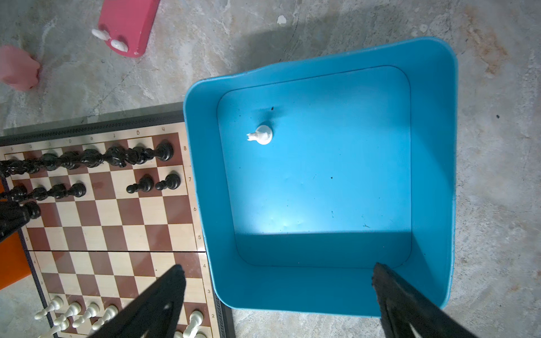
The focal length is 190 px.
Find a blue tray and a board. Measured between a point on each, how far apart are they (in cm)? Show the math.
Blue tray: pixel (329, 201), depth: about 19.5 cm
Board: pixel (104, 241), depth: about 23.6 cm
Gap across the image: about 27.4 cm
Depth gap = 23.6 - 19.5 = 4.1 cm
Straight-line distance = sqrt(gap across the image^2 + depth gap^2) = sqrt(27.4^2 + 4.1^2) = 27.7 cm
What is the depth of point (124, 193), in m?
0.220
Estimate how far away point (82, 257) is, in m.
0.247
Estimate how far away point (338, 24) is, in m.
0.171
